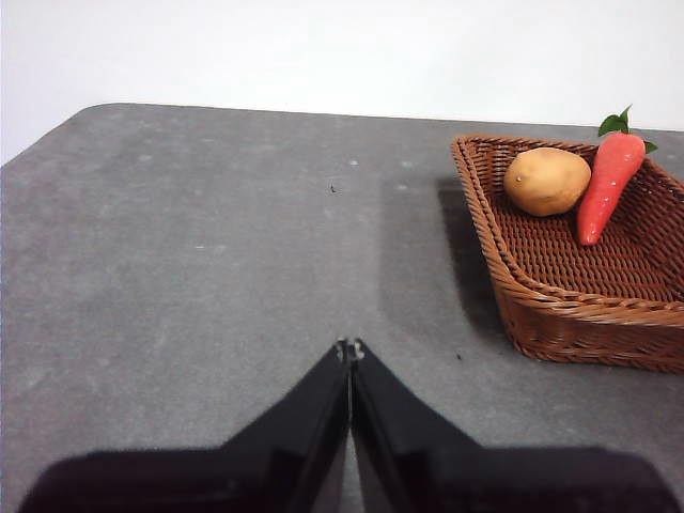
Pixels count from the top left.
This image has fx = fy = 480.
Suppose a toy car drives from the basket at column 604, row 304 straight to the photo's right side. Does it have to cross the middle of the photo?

no

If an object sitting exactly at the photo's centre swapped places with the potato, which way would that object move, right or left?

right

